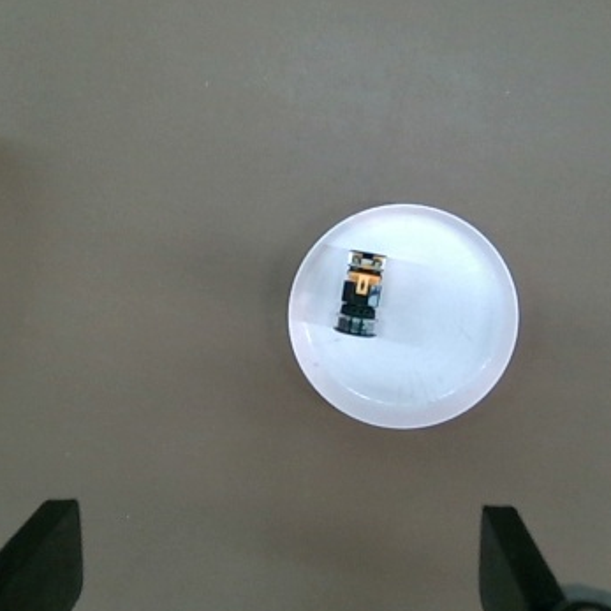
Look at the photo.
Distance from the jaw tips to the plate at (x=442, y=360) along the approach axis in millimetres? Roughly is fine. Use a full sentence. Ignoring sideways offset, the plate is ahead of the fingertips along the gripper's pointing direction by 393mm.
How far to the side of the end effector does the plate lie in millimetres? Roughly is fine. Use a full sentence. Lining my fingers up with the plate takes a sideways move of 106mm right.
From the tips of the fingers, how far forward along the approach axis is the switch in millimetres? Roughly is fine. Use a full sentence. The axial distance from the jaws to the switch is 378mm.
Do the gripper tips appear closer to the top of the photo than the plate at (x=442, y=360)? No.
